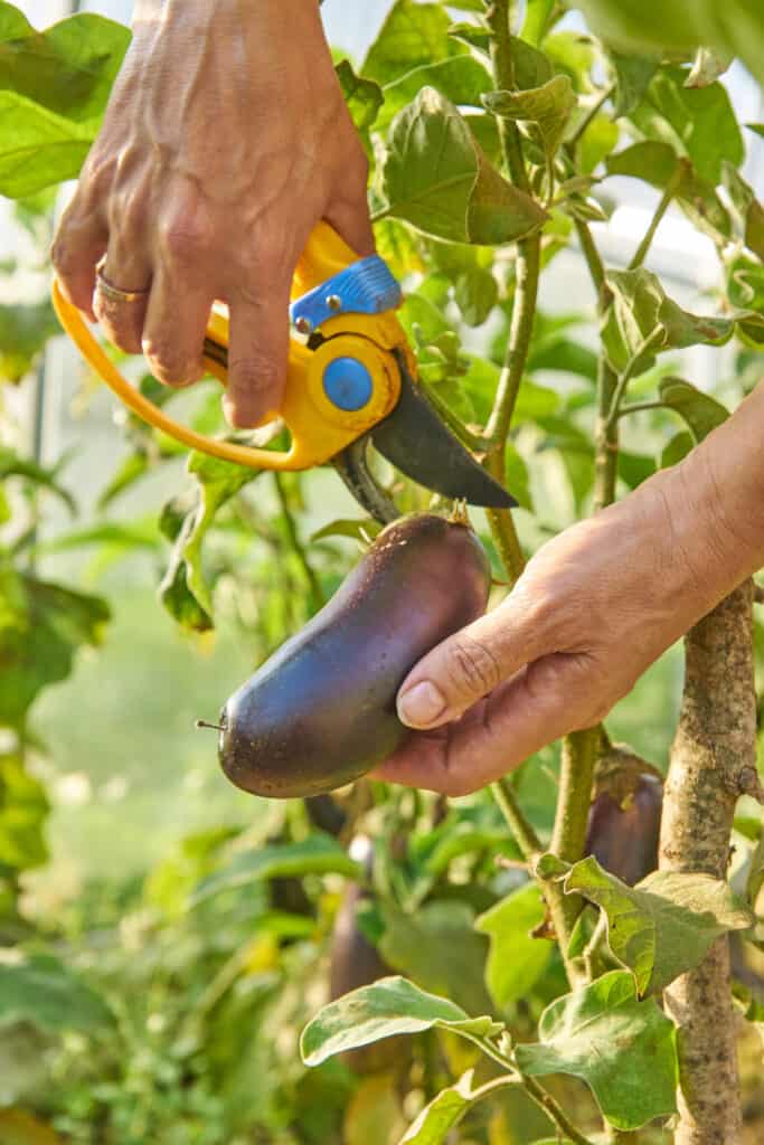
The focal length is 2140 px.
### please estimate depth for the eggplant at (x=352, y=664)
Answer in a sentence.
The distance between the lens and the eggplant at (x=352, y=664) is 74.9 cm.

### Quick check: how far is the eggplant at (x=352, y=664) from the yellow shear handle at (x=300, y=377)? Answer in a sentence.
The Euclidean distance from the eggplant at (x=352, y=664) to the yellow shear handle at (x=300, y=377) measures 11.7 cm.

